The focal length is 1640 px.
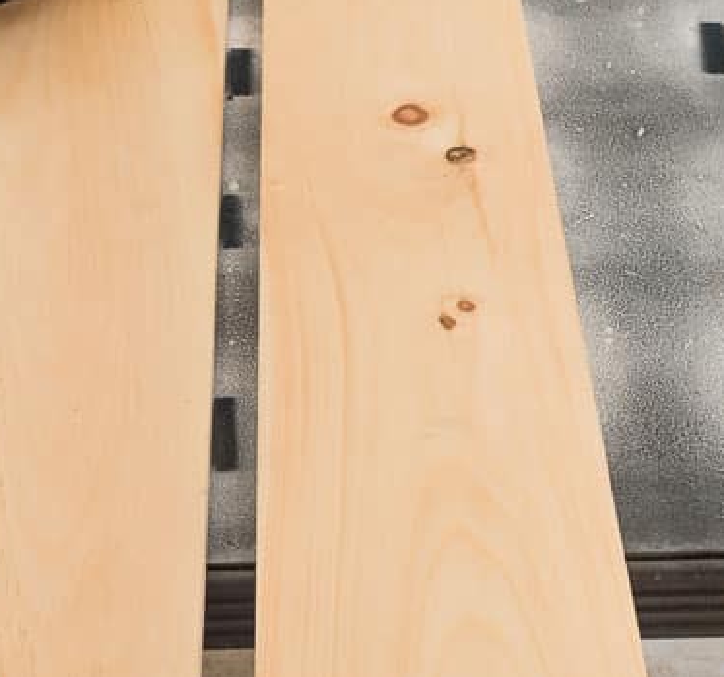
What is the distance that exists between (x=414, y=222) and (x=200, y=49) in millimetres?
259

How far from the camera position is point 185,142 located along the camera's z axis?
44.2 inches

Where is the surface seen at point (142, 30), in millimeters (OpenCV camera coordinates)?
(-166, -233, 1235)

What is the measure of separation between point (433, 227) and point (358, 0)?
28 cm

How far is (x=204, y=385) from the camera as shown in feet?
3.08

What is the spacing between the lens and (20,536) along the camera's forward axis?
2.83ft

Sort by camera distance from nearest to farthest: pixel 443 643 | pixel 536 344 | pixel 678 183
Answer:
pixel 443 643, pixel 536 344, pixel 678 183

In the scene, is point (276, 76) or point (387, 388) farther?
point (276, 76)

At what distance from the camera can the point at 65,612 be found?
32.5 inches

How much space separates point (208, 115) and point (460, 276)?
0.80 ft

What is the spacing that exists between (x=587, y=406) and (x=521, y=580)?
136mm

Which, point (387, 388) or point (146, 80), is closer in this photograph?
point (387, 388)

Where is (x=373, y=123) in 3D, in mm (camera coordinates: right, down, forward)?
(8, -150, 1139)

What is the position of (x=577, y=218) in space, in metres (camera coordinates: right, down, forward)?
(0.15, -0.08, 1.13)

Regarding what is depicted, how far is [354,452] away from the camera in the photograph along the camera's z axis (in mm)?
907

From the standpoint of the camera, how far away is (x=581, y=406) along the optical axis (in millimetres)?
935

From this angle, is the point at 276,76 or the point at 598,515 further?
the point at 276,76

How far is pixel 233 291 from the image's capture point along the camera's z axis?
1.07 metres

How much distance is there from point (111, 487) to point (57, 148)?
0.32 meters

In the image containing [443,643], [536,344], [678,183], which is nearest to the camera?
[443,643]

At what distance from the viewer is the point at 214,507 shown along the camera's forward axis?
3.05ft

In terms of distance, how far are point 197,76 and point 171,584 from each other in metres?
0.47

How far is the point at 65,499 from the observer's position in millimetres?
879
